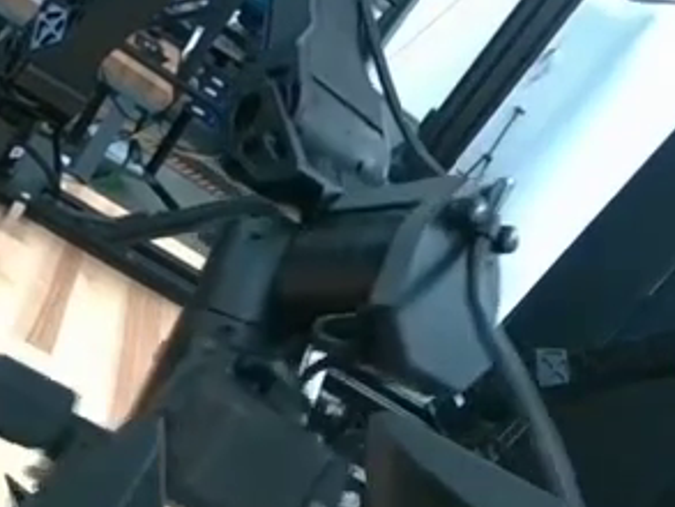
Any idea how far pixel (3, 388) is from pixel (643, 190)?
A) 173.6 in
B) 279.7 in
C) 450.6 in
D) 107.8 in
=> D
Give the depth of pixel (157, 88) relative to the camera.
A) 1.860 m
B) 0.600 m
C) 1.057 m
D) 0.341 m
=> A
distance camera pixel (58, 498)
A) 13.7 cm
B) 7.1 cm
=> B
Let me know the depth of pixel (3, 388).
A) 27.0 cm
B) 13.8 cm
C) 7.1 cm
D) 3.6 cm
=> A
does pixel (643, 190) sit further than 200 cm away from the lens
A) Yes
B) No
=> A
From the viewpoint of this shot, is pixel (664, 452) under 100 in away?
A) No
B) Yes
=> B
